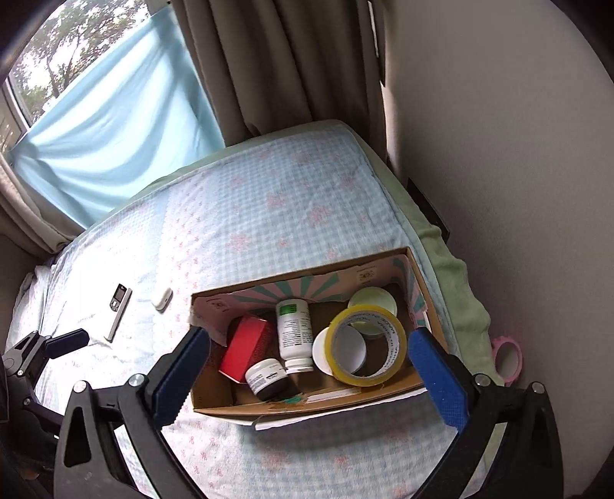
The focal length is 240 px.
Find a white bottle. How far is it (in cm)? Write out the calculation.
Position in the image: (294, 330)
Edge pixels: (278, 337), (312, 334)
Span in the image = sqrt((312 - 278)**2 + (337 - 334)**2) = 34 px
True span ~ 4.8 cm
Depth = focal length * true span / span in the image = 240 * 4.8 / 34 = 33.9 cm
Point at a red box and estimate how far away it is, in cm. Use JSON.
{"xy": [246, 346], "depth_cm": 32.1}
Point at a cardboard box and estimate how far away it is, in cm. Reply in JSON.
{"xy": [307, 403], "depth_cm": 23.5}
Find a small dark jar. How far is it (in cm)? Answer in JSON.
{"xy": [267, 378], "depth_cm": 28.1}
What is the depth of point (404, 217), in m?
0.42
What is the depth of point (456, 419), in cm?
5.6
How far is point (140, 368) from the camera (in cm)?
37.5
